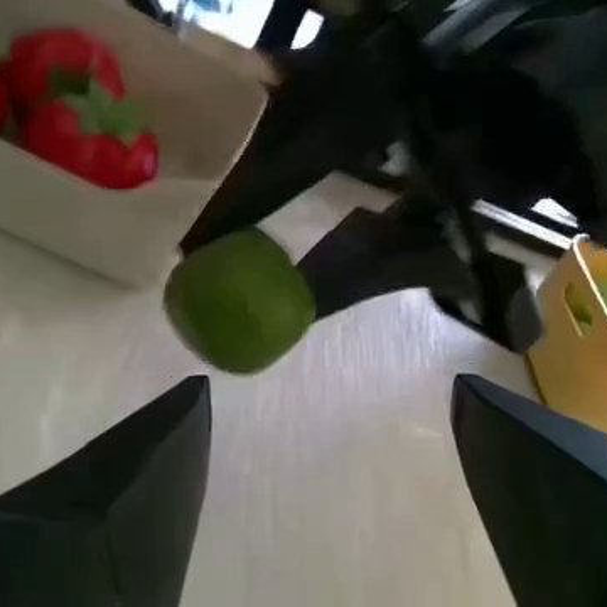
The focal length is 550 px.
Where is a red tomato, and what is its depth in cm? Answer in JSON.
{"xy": [56, 53], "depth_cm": 29.0}
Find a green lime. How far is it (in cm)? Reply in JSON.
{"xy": [218, 294], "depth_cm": 14.5}
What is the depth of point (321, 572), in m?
0.245
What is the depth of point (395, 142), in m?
0.183
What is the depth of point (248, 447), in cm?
27.0
